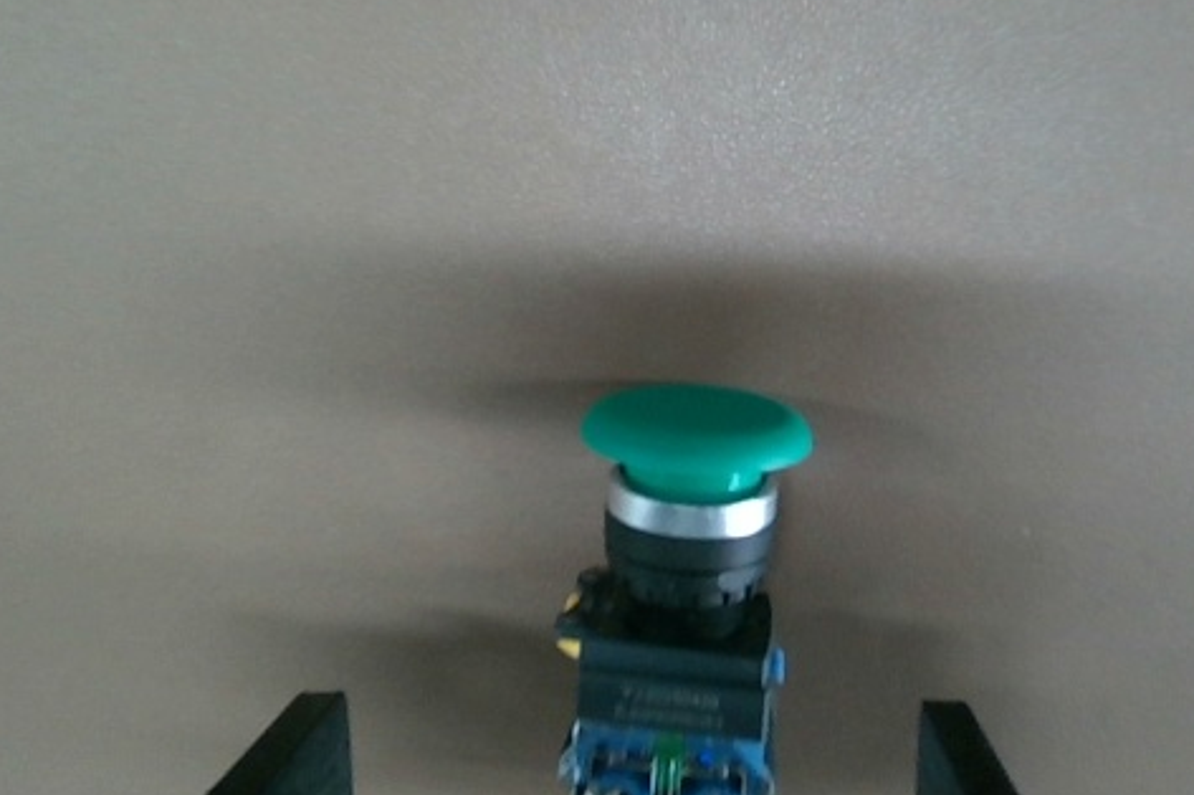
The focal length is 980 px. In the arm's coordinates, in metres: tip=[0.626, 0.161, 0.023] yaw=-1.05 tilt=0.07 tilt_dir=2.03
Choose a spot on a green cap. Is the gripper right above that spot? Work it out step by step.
Green cap: at (686, 441)
Spot straight below the gripper: (642, 725)
Gap right in the picture ~ 0.008 m
Gap up in the picture ~ 0.048 m
Picture right, in the arm's axes = (cos(yaw), sin(yaw)) = (cos(-1.05), sin(-1.05)) = (0.498, -0.867)
Picture up, in the arm's axes = (-sin(yaw), cos(yaw)) = (0.867, 0.498)
Move = gap right * picture right + gap up * picture up = 0.008 * (0.498, -0.867) + 0.048 * (0.867, 0.498) = (0.046, 0.017) m
New position = tip + move = (0.626, 0.161) + (0.046, 0.017) = (0.672, 0.178) m
Distance to move = sqrt(0.046**2 + 0.017**2) = 0.049 m
Lined up (within 0.02 m)? 0.049 >= 0.02, so no
